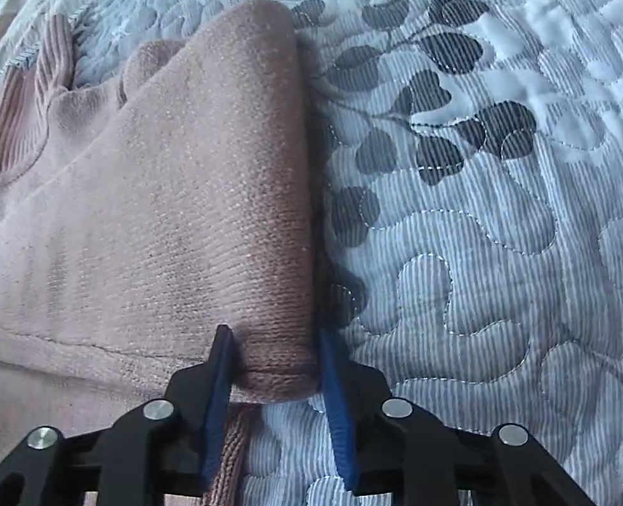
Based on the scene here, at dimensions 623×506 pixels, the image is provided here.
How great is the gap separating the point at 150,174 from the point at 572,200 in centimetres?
16.1

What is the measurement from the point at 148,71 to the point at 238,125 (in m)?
0.094

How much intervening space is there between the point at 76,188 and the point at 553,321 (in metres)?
0.237

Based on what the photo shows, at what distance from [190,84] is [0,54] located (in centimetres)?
41.7

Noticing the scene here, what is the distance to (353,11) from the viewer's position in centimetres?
14.4

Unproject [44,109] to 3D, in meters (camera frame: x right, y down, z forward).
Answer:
(-0.214, -0.116, 0.244)

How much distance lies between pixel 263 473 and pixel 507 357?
0.086 m

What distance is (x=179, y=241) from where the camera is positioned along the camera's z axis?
143mm

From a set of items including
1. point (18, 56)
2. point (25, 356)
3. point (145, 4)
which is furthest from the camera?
point (18, 56)

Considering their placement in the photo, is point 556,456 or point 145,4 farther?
point 145,4

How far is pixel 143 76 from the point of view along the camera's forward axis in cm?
17.8

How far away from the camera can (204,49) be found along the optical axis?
0.458 feet

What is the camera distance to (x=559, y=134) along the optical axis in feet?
0.328

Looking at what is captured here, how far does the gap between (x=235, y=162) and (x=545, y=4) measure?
0.440 feet

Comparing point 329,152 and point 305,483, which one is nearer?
point 305,483

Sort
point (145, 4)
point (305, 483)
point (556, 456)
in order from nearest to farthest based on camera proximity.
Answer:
point (556, 456), point (305, 483), point (145, 4)

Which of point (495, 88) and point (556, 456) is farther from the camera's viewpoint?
point (495, 88)

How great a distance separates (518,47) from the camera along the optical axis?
0.109 meters

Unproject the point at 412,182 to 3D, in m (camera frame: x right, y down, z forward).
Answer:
(0.032, -0.022, 0.118)

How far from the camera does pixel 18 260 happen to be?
218 millimetres

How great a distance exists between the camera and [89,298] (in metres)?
0.171

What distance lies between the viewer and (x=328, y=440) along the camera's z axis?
0.111m

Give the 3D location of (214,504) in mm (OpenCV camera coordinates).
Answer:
(-32, 89, 113)
